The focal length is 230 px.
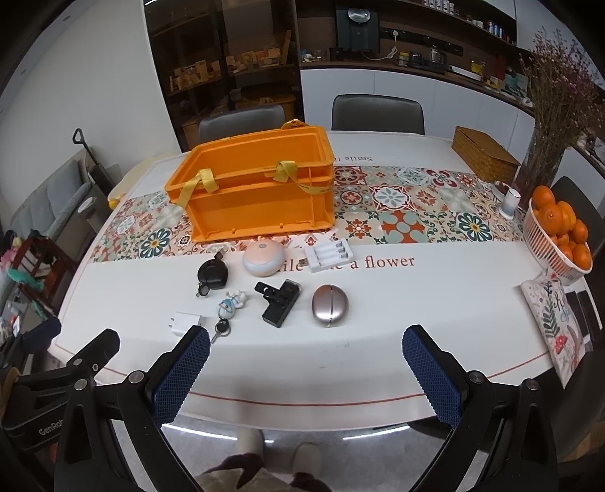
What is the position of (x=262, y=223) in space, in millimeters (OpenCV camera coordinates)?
(-82, -71, 432)

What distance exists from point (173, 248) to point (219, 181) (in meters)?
0.212

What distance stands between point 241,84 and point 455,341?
6.350 ft

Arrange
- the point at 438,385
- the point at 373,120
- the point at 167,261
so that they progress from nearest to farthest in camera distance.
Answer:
1. the point at 438,385
2. the point at 167,261
3. the point at 373,120

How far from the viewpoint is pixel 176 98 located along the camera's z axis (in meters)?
1.043

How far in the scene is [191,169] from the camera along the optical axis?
16.14 inches

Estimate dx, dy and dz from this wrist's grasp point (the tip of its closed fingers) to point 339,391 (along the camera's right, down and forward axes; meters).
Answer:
(0.042, 0.131, 0.134)

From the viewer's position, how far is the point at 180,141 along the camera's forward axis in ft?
4.114

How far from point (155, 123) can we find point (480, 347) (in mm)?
2197

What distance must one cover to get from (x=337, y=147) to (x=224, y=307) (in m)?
0.605

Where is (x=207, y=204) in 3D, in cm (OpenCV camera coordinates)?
(-17.7, -10.1, 38.2)

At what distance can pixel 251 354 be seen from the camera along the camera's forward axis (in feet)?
0.998

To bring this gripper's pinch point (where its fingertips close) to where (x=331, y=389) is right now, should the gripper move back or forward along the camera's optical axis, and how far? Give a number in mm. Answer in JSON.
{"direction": "forward", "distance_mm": 137}

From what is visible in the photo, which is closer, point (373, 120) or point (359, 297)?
point (359, 297)

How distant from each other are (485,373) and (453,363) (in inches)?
11.71

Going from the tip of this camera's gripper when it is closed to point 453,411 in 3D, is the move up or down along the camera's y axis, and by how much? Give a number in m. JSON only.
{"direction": "down", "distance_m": 0.018}

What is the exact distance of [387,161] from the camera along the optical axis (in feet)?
2.008

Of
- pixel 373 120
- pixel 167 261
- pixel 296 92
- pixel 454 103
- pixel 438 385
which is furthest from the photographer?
pixel 296 92

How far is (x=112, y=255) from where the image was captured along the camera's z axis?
464 mm

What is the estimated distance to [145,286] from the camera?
1.286 ft

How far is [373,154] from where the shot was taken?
0.639 m

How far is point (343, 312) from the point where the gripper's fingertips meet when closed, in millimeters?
191

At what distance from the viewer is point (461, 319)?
11.97 inches

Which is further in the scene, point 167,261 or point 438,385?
point 167,261

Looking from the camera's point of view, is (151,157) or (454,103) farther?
(151,157)

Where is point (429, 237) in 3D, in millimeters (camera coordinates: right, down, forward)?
(243, -47, 414)

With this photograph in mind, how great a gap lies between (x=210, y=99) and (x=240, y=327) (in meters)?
1.583
